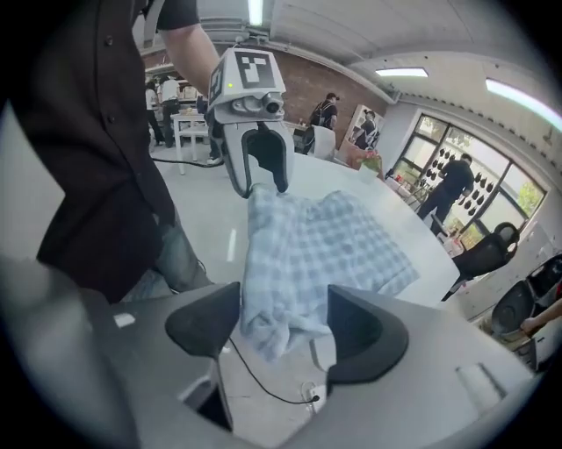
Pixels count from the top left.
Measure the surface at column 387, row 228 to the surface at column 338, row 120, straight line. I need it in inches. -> 169.3 inches or so.
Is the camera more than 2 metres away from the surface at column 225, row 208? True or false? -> False.
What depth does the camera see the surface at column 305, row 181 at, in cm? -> 37.3 centimetres, roughly.
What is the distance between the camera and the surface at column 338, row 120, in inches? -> 124.5 inches from the camera.
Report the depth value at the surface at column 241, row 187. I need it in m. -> Estimated at 0.156 metres.
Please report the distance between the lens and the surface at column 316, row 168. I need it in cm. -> The surface at column 316, row 168 sits about 49.1 centimetres away.
